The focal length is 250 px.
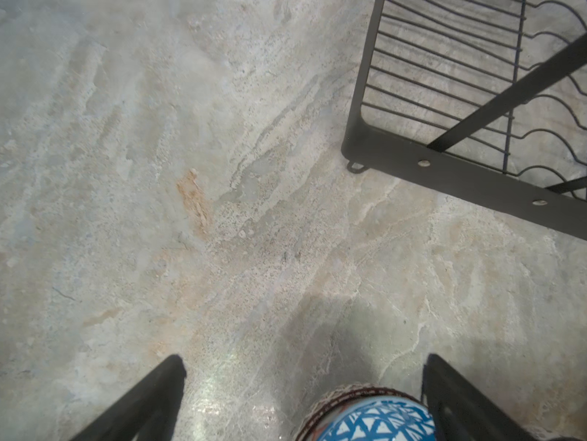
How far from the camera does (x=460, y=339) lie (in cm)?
21.8

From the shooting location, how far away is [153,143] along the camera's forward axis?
219 millimetres

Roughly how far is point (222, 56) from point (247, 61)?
0.023m

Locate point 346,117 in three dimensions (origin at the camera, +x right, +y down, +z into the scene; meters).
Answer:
(0.052, -0.093, 0.238)

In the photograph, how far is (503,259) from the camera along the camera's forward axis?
232mm

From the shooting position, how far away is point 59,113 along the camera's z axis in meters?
0.216

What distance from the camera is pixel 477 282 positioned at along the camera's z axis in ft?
0.743

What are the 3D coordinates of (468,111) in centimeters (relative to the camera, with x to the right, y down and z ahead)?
(18.1, -10.5, 24.9)

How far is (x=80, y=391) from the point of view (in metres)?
0.189

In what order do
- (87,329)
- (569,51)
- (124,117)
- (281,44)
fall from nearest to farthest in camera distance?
1. (569,51)
2. (87,329)
3. (124,117)
4. (281,44)

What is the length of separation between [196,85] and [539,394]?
415 mm

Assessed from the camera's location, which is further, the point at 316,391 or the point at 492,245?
the point at 492,245

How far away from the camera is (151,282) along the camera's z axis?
20.4cm

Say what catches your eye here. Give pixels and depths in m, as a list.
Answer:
- brown-and-white lattice bowl [387, 423]: 0.120 m

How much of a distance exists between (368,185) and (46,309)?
278 mm

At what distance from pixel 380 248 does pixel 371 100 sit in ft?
0.446

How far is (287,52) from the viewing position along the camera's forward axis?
24.3 centimetres

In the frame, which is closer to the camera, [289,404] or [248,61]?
[289,404]
